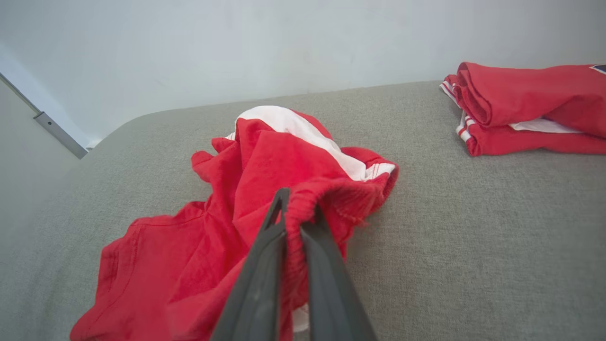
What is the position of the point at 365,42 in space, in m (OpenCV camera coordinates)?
(0.131, -0.261, 0.477)

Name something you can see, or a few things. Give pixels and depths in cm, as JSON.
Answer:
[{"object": "garment", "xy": [265, 156], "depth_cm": 21.2}]

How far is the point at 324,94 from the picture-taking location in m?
0.415

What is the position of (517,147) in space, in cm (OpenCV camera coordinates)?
(21.0, -2.0, 21.8)

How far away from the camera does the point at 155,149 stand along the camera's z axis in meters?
0.395

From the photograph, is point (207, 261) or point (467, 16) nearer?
point (207, 261)

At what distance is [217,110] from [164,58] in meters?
0.318

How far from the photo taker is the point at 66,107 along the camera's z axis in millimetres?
854

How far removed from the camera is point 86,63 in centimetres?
68.8

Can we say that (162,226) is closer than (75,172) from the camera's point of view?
Yes

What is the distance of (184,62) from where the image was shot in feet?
1.997

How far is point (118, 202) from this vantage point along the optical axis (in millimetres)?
320

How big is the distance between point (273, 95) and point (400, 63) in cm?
31.3

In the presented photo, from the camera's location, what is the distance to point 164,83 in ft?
2.209

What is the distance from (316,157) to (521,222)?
17.4cm

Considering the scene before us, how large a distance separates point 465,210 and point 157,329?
0.273m

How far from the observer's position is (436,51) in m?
0.457

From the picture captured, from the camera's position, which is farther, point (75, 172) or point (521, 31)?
point (75, 172)
